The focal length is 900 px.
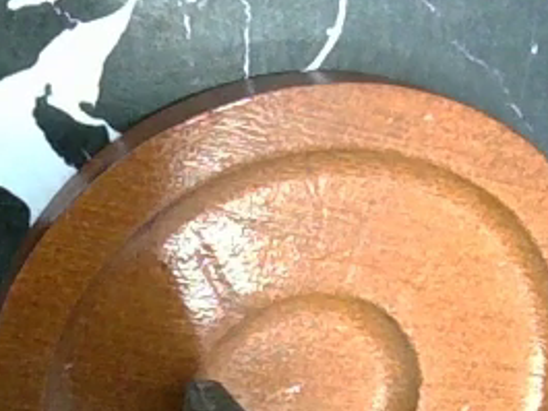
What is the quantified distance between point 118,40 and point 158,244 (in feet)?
0.10

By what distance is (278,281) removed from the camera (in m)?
0.14

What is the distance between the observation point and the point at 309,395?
15.5cm

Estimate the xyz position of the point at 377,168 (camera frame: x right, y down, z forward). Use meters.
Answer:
(0.015, -0.005, 0.142)

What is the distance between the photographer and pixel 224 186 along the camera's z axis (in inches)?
5.41

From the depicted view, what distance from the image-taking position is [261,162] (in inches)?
5.41

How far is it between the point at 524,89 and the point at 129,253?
6.9 cm

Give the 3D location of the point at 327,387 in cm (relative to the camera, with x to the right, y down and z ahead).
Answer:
(0.9, 3.1, 15.6)

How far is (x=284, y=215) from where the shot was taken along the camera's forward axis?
14.1 cm

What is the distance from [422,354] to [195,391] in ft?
0.14

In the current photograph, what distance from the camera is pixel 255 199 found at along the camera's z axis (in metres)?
0.14

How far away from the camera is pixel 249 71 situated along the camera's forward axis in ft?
0.47

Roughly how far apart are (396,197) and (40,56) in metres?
0.06

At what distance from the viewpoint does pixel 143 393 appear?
14.6 cm

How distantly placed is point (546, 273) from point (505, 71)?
0.03m

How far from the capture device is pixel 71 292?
0.13m

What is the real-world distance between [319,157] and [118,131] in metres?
0.03

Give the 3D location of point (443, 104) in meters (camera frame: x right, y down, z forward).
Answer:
(0.024, -0.015, 0.140)
